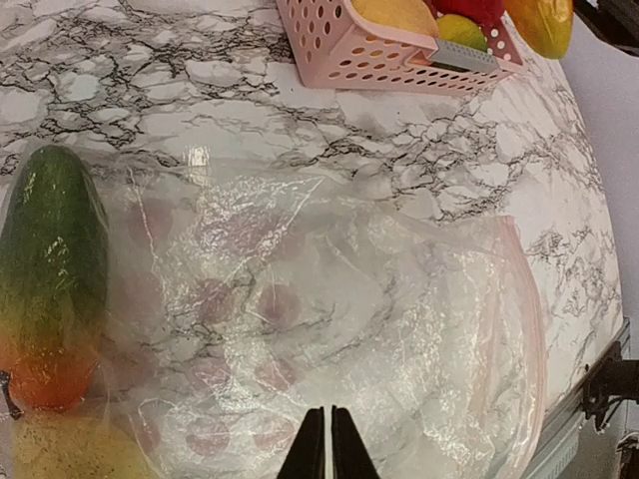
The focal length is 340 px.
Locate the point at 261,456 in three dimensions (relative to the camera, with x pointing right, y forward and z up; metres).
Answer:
(-0.039, 0.176, -0.128)

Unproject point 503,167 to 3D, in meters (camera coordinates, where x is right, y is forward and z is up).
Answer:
(0.197, 0.332, 0.088)

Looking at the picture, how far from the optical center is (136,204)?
6.66 inches

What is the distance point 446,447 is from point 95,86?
377mm

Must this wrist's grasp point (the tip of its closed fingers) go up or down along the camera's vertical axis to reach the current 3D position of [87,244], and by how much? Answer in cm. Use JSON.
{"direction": "up", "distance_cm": 5.4}

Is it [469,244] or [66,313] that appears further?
[469,244]

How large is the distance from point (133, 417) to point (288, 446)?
0.095 m

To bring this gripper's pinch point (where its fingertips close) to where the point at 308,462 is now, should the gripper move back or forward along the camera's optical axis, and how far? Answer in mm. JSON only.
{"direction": "back", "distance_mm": 29}

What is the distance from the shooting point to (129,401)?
15.0cm

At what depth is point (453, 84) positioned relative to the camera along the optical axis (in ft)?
0.865

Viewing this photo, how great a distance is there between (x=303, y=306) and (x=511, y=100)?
1.285 feet

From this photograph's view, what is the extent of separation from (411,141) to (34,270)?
0.272m

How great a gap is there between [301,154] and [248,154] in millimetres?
37

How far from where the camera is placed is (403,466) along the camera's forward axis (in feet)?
0.716

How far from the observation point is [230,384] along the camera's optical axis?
177 mm

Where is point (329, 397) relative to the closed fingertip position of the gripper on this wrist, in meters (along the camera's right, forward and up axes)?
(0.002, 0.110, -0.044)

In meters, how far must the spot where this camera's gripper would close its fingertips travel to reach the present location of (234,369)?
0.103

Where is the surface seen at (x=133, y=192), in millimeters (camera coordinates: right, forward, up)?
(-110, 169, 31)

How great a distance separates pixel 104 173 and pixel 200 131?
6.5cm

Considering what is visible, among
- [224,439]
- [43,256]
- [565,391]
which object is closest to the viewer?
[43,256]

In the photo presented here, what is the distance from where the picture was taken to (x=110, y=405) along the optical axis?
14.4 centimetres

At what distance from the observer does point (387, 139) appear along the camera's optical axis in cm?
25.8

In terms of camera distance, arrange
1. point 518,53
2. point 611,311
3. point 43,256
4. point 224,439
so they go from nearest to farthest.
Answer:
1. point 43,256
2. point 224,439
3. point 518,53
4. point 611,311

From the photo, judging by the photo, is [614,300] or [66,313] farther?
[614,300]

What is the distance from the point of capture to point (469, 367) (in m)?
0.262

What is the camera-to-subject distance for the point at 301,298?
20.5cm

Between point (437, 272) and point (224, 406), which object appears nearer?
point (224, 406)
